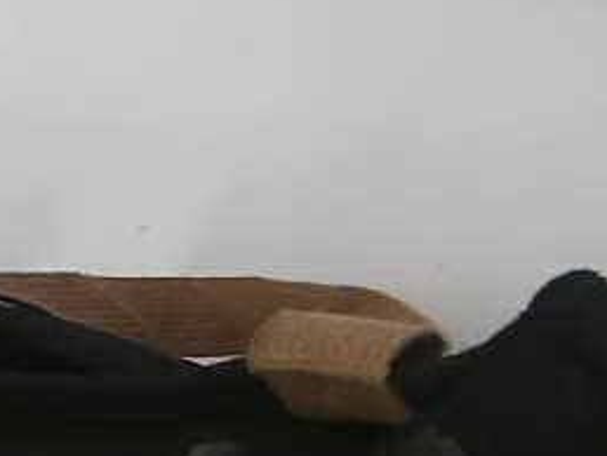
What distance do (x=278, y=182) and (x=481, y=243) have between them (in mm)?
82

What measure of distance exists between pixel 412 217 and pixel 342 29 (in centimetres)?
8.8

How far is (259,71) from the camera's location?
1.450 feet

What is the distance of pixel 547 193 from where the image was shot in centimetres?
37.3

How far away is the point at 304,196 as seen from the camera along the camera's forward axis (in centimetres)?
41.0

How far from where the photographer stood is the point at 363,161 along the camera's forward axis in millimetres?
407

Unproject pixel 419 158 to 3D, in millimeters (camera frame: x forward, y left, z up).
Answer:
(398, -40, 24)

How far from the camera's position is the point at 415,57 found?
41.8 centimetres

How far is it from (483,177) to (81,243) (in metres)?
0.154

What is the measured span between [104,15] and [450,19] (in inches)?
5.93

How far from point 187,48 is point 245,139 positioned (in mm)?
55

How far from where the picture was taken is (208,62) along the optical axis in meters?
0.454

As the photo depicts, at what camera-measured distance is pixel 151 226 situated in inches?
16.84

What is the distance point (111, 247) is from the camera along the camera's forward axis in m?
0.430

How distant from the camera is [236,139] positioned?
43.2cm

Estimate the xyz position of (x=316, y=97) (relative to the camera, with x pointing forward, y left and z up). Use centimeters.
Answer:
(42.7, -0.5, 4.8)

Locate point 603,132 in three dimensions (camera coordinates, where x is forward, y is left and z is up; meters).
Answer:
(0.375, -0.097, 0.031)
